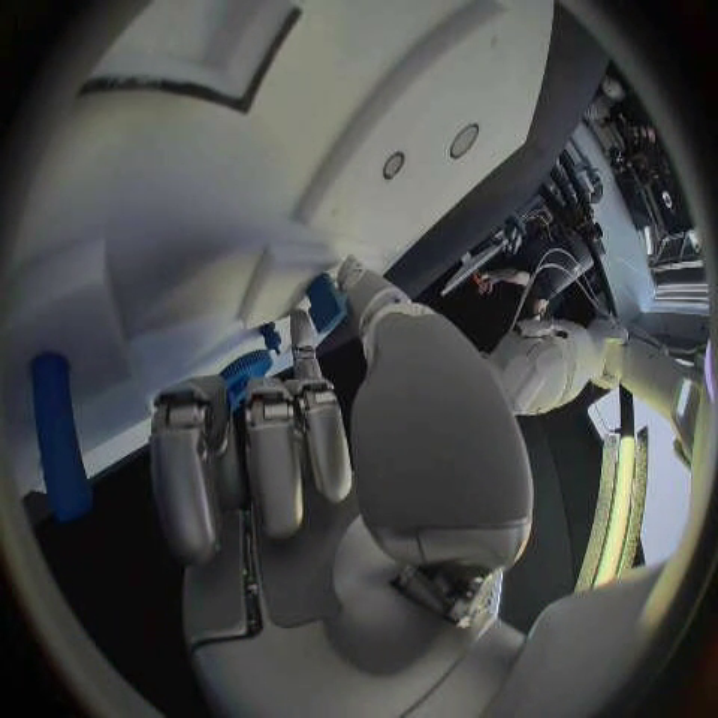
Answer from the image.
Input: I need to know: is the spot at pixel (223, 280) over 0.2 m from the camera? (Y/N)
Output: N
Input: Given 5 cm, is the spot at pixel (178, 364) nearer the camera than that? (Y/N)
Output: N
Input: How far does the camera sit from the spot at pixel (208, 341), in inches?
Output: 4.3 in or so.
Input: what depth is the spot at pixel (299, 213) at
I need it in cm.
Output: I'd estimate 7.8 cm.
